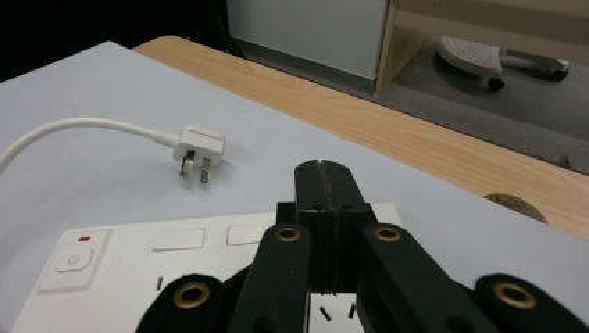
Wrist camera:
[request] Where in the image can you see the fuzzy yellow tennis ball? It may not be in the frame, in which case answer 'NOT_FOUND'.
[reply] NOT_FOUND
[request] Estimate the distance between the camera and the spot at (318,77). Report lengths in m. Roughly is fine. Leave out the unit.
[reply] 1.5
